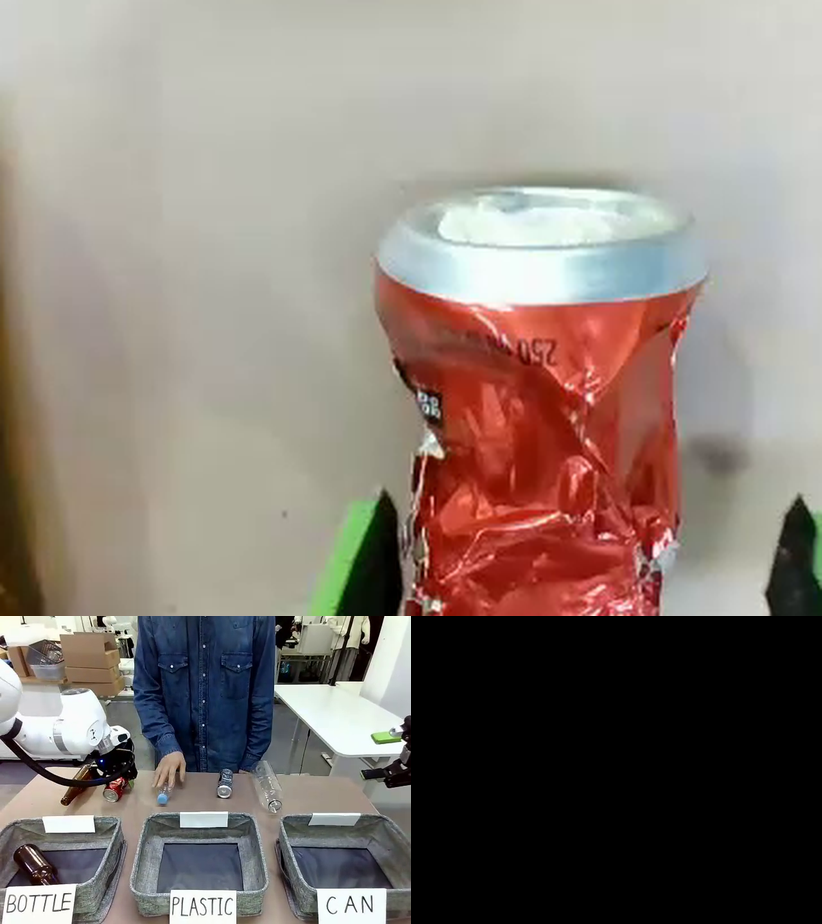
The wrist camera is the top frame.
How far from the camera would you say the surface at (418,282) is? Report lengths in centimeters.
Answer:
about 11.1cm
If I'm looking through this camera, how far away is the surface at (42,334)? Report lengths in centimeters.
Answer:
about 16.3cm
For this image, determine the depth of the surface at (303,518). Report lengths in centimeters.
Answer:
about 16.7cm
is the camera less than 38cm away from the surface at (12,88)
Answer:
yes
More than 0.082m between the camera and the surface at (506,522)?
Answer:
yes
